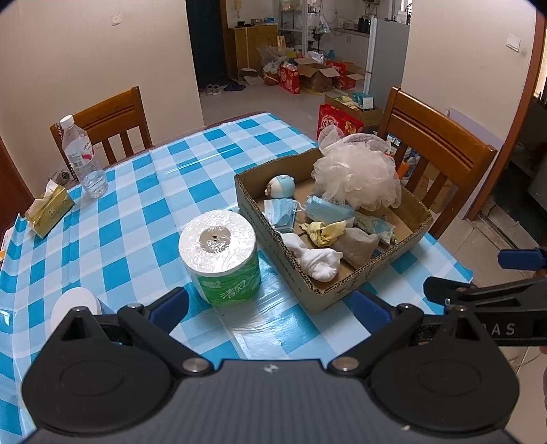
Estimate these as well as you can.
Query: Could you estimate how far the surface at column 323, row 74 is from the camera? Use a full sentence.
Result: The distance from the camera to the surface at column 323, row 74 comes out to 8.9 feet.
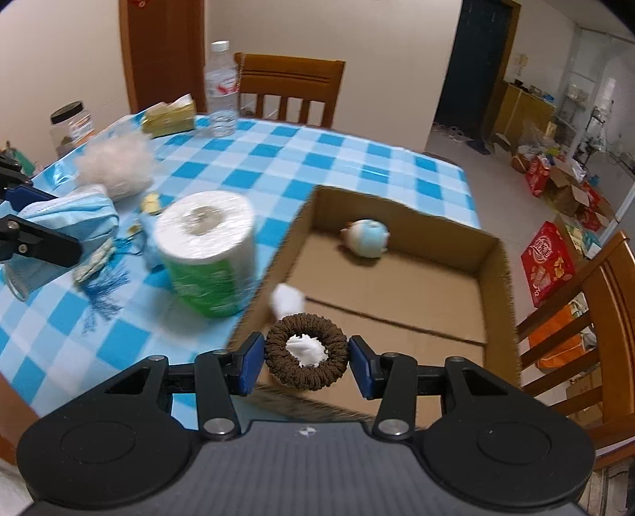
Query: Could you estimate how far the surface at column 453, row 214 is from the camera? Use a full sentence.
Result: The distance from the camera to the surface at column 453, row 214 comes out to 1.5 feet.
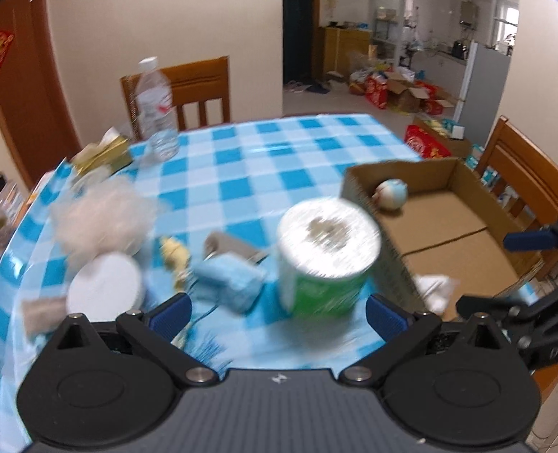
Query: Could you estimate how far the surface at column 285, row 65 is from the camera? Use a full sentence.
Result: The distance from the camera to the surface at column 285, row 65 comes out to 11.1 feet.
